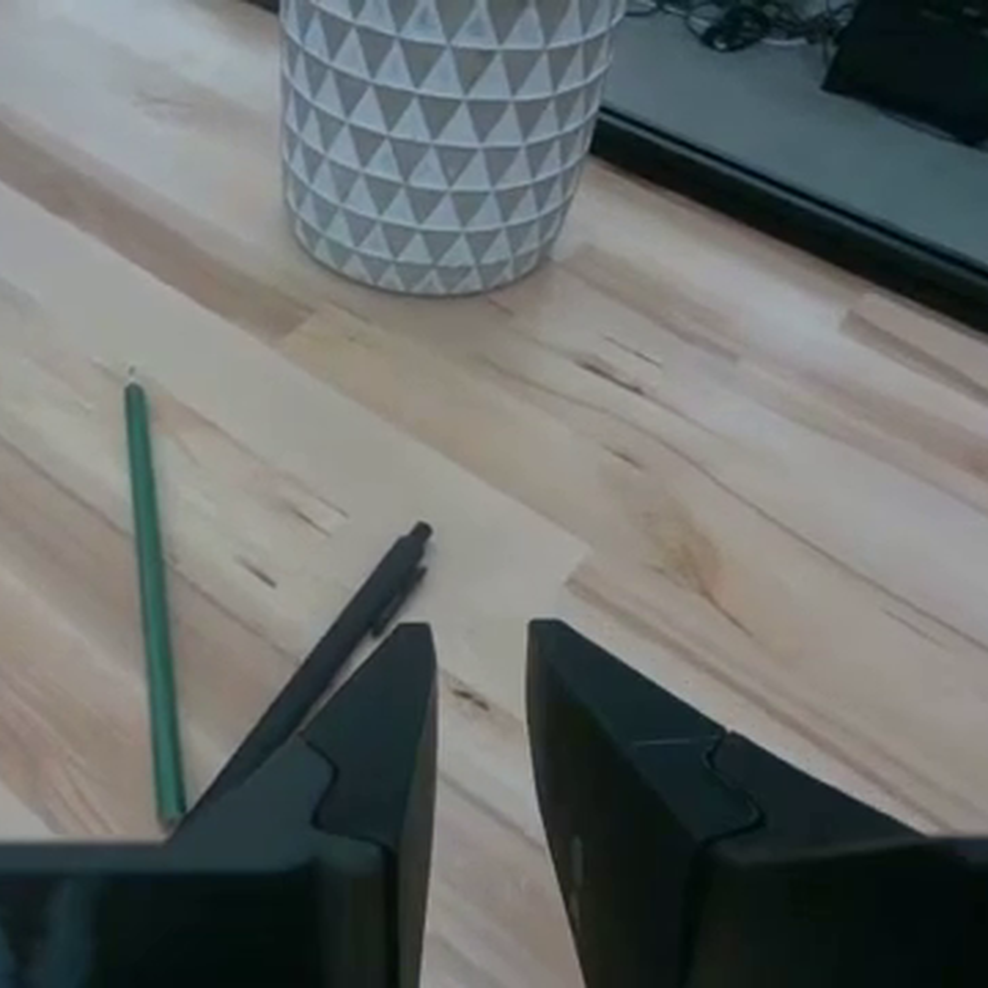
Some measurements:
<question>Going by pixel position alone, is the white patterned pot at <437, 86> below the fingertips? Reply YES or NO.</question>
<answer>NO.</answer>
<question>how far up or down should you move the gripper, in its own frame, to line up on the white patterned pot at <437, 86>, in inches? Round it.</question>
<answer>Go 3 in up.</answer>
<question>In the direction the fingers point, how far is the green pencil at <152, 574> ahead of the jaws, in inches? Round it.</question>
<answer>About 6 in.</answer>
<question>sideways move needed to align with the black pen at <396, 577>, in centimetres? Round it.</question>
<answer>Best guess: 1 cm to the left.</answer>
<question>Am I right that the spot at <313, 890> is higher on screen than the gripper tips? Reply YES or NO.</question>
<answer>NO.</answer>
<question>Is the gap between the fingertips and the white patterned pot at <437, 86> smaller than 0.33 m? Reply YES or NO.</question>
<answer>YES</answer>
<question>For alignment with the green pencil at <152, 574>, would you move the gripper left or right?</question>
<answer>I'd say left.</answer>
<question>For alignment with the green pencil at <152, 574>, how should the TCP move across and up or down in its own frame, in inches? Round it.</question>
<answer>It's 3 in to the left and 3 in down.</answer>
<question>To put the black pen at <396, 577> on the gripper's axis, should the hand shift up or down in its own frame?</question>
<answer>In the gripper's own frame, the vertical direction toward the black pen at <396, 577> is down.</answer>
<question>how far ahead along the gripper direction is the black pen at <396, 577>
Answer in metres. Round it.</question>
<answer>Approximately 0.16 m.</answer>
